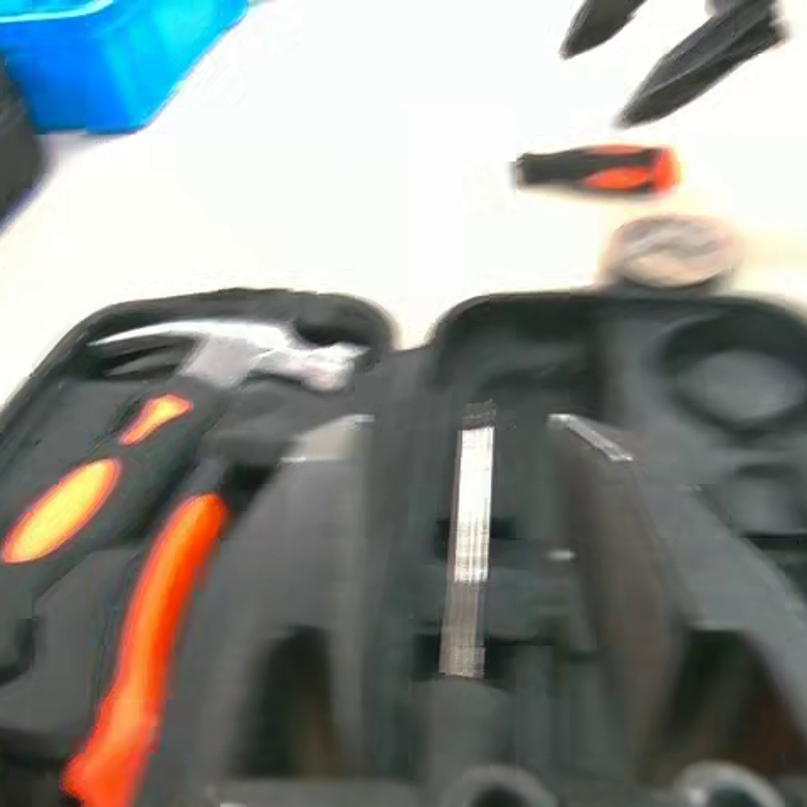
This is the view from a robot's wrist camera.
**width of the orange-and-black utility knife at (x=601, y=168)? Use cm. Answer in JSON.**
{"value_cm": 2.2}

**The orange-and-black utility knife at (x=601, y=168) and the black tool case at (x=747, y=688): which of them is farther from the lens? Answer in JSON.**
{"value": "orange-and-black utility knife"}

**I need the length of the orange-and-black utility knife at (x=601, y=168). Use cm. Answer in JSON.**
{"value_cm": 8.1}

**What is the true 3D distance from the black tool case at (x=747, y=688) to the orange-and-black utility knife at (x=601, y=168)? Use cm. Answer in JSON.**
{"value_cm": 31.4}

